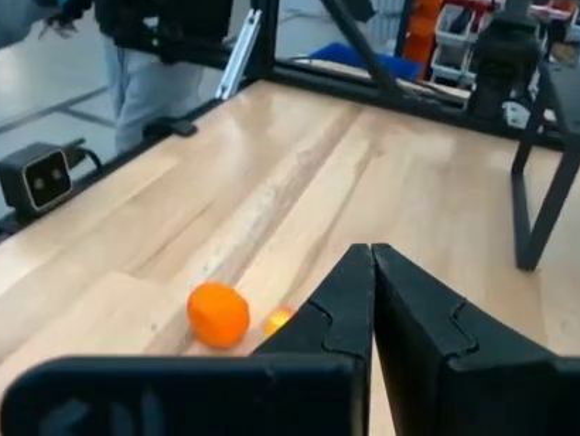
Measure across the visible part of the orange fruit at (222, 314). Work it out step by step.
True size ~ 3.9 cm
Edges: (187, 314), (248, 314)
Size in pixels = 248 - 187 = 61 px
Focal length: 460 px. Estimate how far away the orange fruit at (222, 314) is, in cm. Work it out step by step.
Depth = focal length * true size / size in pixels = 460 * 3.9 / 61 = 29.4 cm
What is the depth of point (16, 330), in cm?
29.3
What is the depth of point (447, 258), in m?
0.42
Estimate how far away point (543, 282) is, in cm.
40.6
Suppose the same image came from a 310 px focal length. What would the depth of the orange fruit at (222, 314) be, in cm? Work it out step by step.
Depth = focal length * true size / size in pixels = 310 * 3.9 / 61 = 19.8 cm
